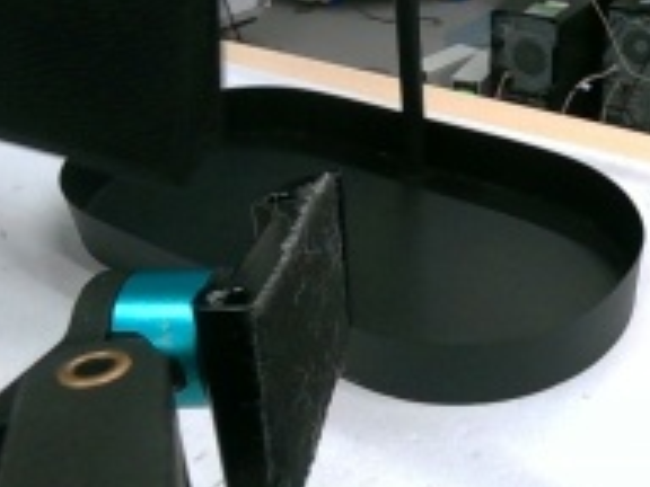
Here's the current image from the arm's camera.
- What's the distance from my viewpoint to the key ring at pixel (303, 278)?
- not in frame
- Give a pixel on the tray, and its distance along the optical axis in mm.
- (509, 346), 243 mm
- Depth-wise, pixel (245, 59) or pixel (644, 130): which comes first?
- pixel (245, 59)
